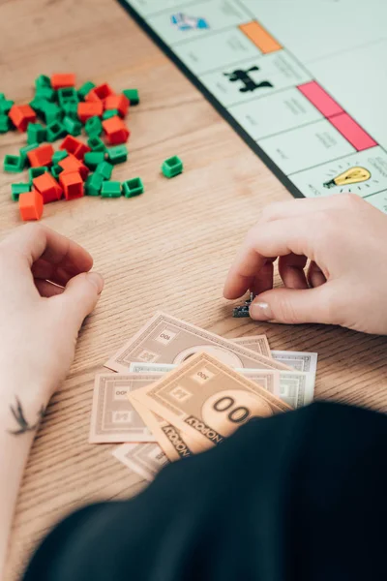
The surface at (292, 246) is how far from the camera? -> 22.9 in
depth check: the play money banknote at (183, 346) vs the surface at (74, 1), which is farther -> the surface at (74, 1)
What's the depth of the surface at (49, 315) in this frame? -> 22.5 in
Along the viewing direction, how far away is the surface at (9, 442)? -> 21.1 in
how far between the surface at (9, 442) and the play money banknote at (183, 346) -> 4.4 in
